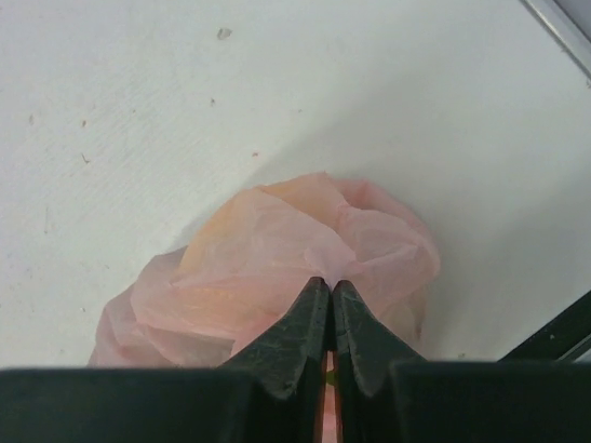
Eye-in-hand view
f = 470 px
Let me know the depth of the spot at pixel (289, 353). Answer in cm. Maybe 8.4 cm.
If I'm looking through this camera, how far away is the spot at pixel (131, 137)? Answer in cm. 37.8 cm from the camera.
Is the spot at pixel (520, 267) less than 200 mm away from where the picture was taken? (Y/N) N
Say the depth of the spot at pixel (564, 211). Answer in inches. 12.4 in or so.
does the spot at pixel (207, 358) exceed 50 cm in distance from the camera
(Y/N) N
